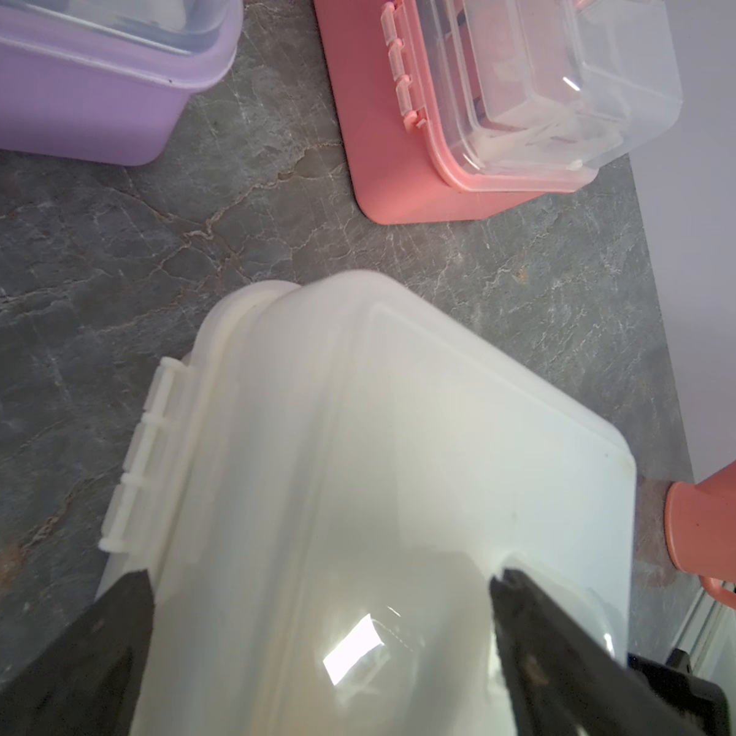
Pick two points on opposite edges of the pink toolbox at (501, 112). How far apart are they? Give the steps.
True size ≈ 17.8 cm
Edges: (338, 112), (678, 112)
Size in pixels = 678 − 338 = 340 px
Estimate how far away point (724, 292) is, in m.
0.496
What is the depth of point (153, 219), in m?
0.189
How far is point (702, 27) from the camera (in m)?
0.484
